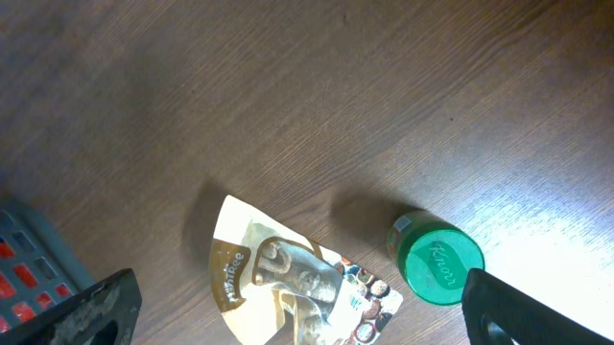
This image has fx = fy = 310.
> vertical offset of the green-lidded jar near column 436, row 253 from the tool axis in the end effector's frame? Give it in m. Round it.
You'd move 0.10 m down.
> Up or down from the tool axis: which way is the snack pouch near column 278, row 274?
It's down.
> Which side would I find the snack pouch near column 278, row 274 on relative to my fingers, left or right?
My answer: left.
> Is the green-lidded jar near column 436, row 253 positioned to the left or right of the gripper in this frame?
Right.
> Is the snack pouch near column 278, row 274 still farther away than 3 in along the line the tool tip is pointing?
yes
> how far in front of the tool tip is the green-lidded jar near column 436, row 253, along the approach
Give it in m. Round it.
Approximately 0.13 m.
